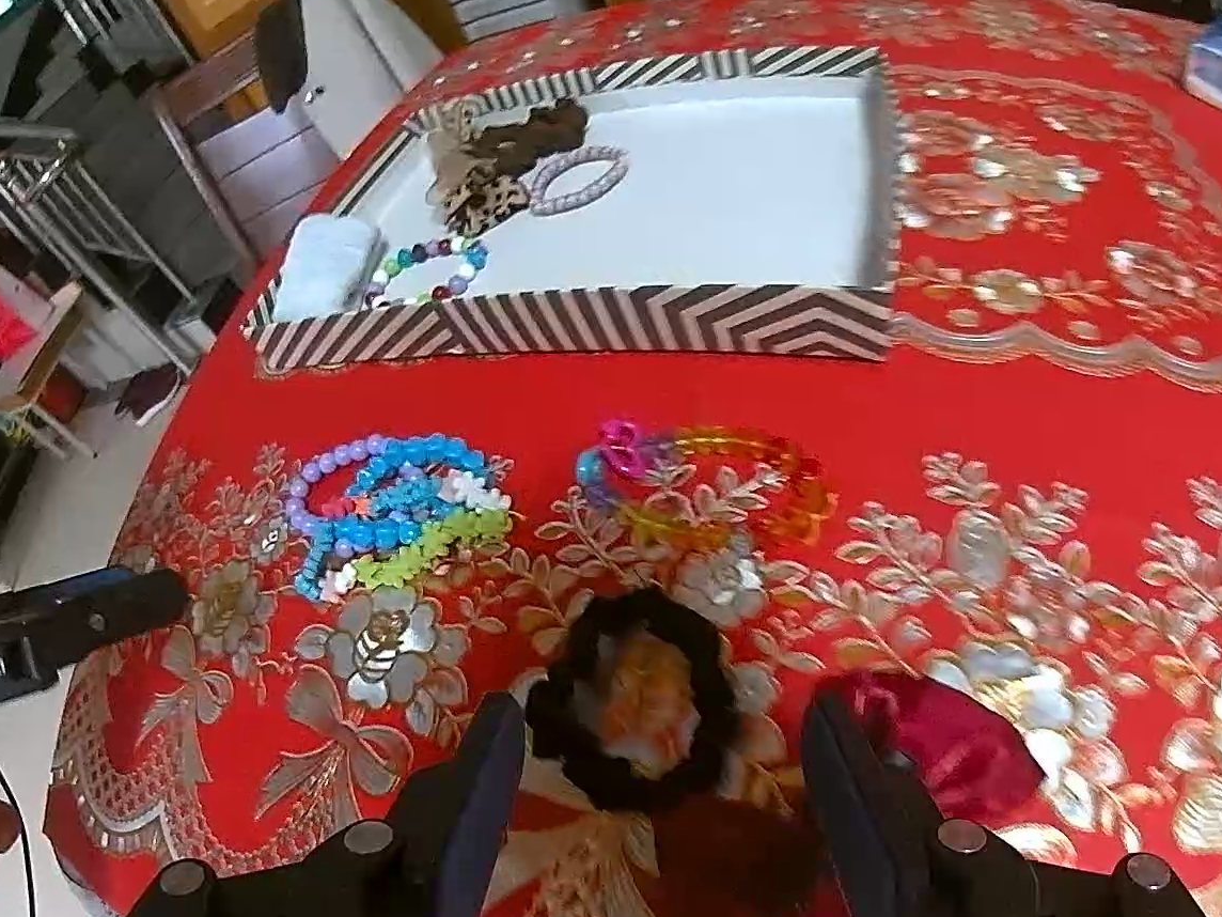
Input: Which way across the photo must the striped box at pixel <796, 321> be dragged so that it reaches the black scrunchie? Answer right or left. Format: JSON
Output: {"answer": "left"}
Input: Would the black scrunchie turn out narrow enough for fingers spreading to 100 mm? Format: JSON
Output: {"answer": true}
Input: From the striped box at pixel <796, 321>, is the black scrunchie down or up in the frame? Format: JSON
Output: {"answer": "down"}
